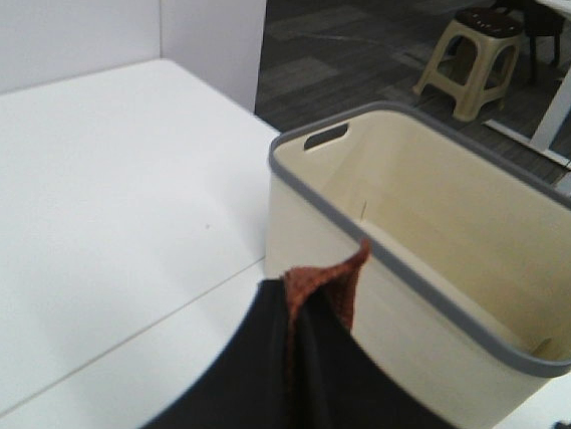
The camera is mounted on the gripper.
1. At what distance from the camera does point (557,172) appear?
Roughly 239.7cm from the viewpoint.
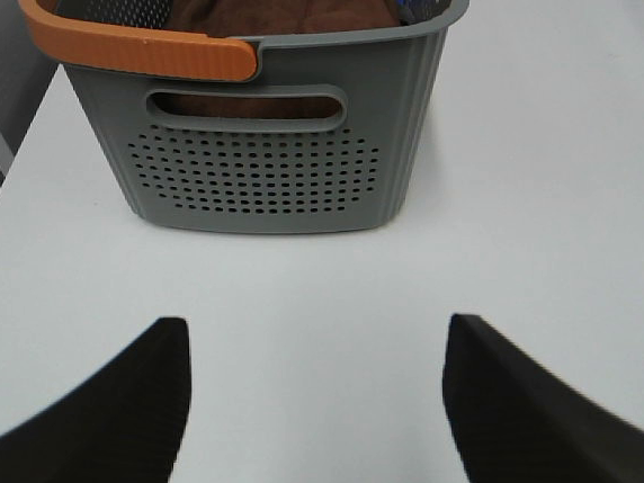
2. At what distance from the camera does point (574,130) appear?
Roughly 53.1cm from the viewpoint.
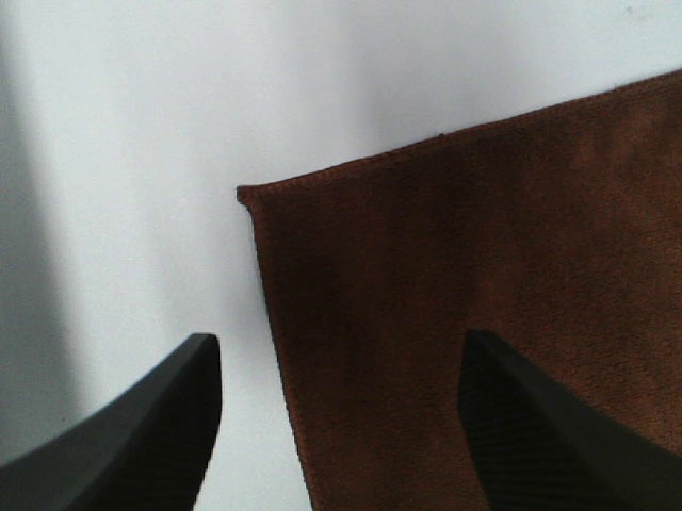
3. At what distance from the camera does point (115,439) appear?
Roughly 7.6cm from the viewpoint.
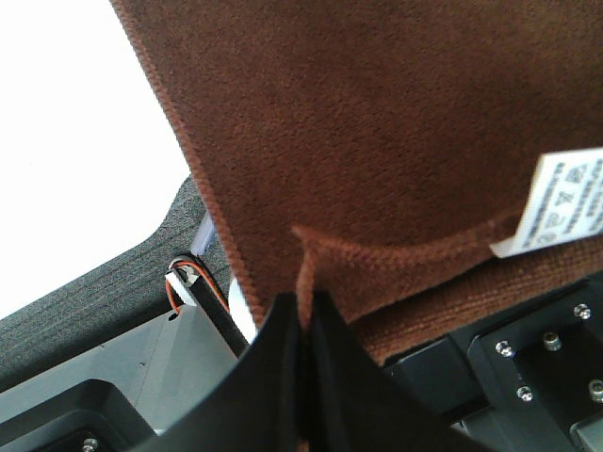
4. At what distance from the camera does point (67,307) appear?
Roughly 104.1cm from the viewpoint.
